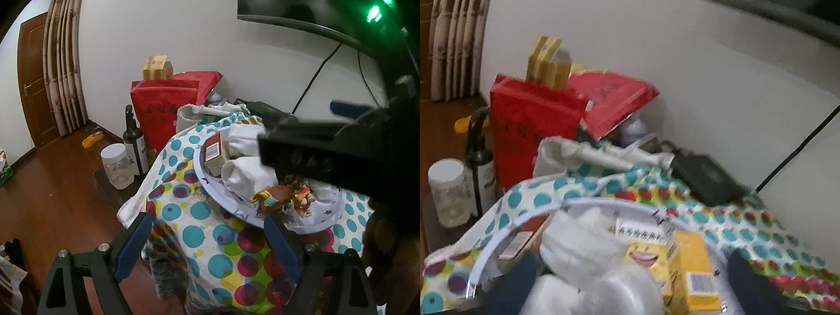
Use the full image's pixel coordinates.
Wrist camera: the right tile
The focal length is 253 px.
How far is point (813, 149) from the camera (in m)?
0.326
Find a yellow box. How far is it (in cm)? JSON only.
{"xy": [695, 272], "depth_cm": 19.5}
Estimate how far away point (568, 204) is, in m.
0.264
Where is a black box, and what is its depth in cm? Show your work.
Position in the image: (709, 178)
Edge pixels: (675, 153), (732, 203)
Span in pixels = sqrt((732 - 675)^2 + (203 - 153)^2) = 76 px
Real span ≈ 13.0 cm
Distance = focal length * real span / span in pixels = 253 * 13.0 / 76 = 43.3 cm
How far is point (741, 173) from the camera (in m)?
0.436
